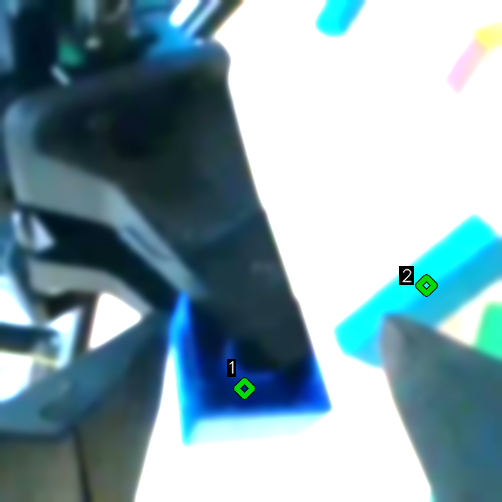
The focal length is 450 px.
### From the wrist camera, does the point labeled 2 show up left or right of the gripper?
With respect to the fingers, the point labeled 2 is located on the right.

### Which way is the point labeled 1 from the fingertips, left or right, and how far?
To line the gripper up with the point labeled 1, it needs to move 0.009 m to the left.

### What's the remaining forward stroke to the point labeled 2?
In the gripper's forward direction, the gap from the tips to the point labeled 2 measures 0.054 m.

